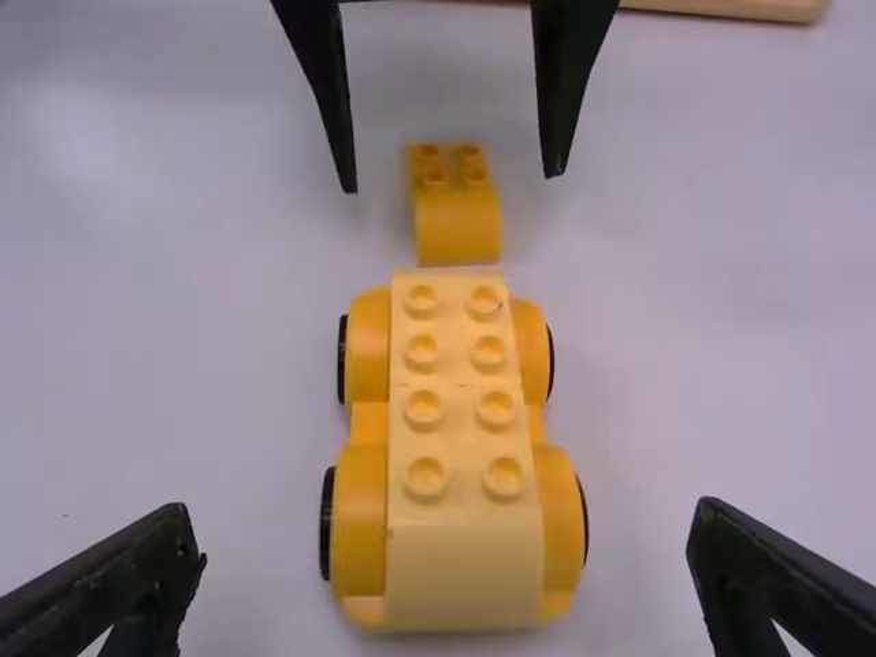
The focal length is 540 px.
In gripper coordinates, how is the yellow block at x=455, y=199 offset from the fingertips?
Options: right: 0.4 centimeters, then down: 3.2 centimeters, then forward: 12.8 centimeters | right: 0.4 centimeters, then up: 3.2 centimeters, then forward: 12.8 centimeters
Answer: right: 0.4 centimeters, then up: 3.2 centimeters, then forward: 12.8 centimeters
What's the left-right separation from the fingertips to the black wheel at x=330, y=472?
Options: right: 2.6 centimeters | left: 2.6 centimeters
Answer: left: 2.6 centimeters
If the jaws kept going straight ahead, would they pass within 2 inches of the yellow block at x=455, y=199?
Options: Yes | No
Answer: Yes
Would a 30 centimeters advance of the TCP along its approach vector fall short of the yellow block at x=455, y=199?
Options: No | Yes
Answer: No
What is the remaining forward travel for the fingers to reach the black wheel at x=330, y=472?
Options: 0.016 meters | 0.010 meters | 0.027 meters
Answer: 0.027 meters
